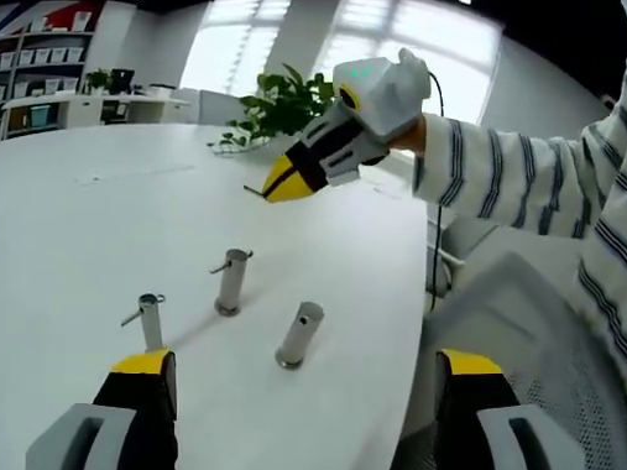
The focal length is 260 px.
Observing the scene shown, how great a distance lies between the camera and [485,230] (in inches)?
41.86

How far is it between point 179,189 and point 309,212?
271 millimetres

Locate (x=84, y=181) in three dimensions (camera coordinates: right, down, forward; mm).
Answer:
(-419, -104, 340)

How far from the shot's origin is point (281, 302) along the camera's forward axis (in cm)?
28.2

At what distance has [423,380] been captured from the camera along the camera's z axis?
29.7cm

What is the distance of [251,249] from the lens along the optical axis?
0.36m

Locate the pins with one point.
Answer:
(228, 282)

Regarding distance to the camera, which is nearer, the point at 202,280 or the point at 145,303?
the point at 145,303

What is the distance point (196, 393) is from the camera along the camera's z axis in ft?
0.50

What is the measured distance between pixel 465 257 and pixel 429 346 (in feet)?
3.22

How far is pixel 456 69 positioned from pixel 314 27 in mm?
1578

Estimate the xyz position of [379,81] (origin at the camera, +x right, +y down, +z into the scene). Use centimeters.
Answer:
(5.2, -12.1, 17.7)

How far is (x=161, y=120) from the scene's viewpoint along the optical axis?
253.4 centimetres

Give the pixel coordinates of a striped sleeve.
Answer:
(531, 175)

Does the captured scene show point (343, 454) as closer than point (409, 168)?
Yes

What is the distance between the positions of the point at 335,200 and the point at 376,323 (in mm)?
446

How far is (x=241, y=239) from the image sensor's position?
0.37 meters

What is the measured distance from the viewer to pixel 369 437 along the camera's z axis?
16.5 cm
